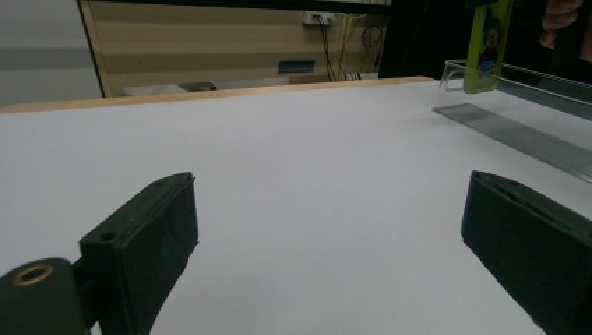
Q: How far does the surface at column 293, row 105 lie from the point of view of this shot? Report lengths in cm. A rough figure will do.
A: 43 cm
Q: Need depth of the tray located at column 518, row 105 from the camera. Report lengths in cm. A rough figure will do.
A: 36 cm
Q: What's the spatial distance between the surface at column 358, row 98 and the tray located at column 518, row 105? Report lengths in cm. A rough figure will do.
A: 21 cm
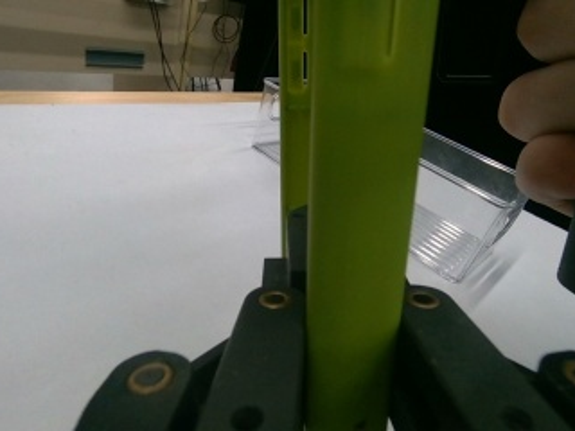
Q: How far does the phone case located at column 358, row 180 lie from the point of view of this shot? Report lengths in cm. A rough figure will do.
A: 6 cm
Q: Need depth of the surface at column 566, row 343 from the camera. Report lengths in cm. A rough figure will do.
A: 27 cm
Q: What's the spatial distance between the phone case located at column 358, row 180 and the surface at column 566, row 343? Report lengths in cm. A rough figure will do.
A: 30 cm
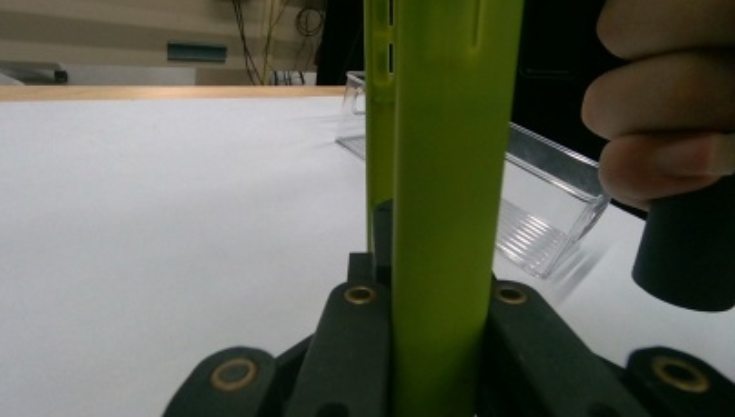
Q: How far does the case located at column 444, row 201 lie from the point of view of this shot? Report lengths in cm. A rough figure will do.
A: 6 cm
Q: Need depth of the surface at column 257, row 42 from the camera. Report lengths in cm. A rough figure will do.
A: 155 cm
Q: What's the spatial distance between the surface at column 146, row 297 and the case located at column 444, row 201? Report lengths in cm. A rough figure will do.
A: 19 cm
